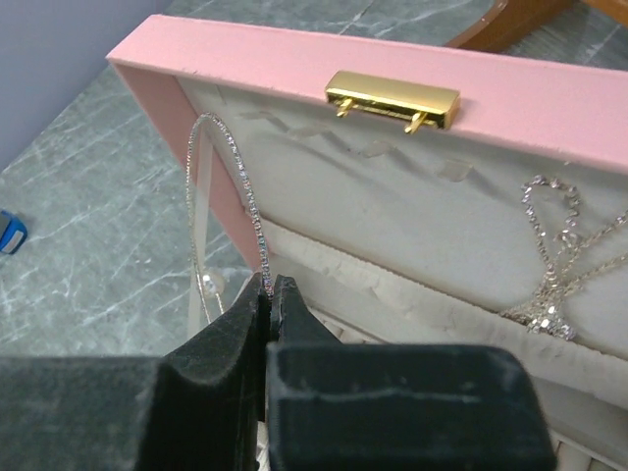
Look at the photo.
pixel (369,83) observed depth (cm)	10.3
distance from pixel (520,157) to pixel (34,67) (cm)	63.9
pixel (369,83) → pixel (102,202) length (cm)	45.7
